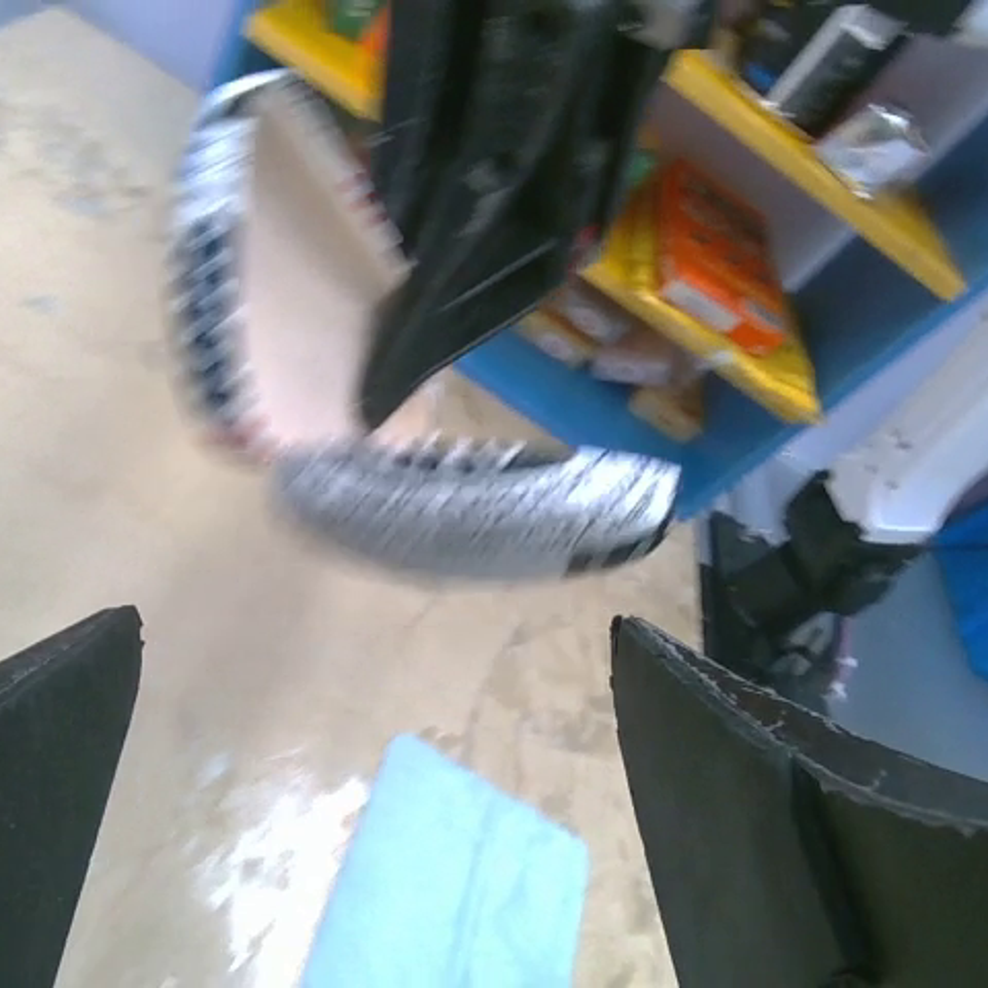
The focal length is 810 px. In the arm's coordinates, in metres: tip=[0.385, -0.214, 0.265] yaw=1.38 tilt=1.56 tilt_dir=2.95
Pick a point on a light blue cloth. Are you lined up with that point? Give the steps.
Light blue cloth: pixel (460, 890)
Going straight down, the gripper lands at: (117, 936)
Offset right in the picture ≈ 0.162 m
Offset up in the picture ≈ 0.038 m
Picture right, in the arm's axes = (cos(yaw), sin(yaw)) = (cos(1.38), sin(1.38)) = (0.190, 0.982)
Picture up, in the arm's axes = (-sin(yaw), cos(yaw)) = (-0.982, 0.190)
Move = offset right × picture right + offset up × picture up = 0.162 × (0.190, 0.982) + 0.038 × (-0.982, 0.190) = (-0.007, 0.166) m
Goal = tip + move = (0.385, -0.214) + (-0.007, 0.166) = (0.378, -0.048) m
Distance to move = √((-0.007)² + 0.166²) = 0.166 m
Lined up (within 0.02 m)? 0.166 ≥ 0.02, so no
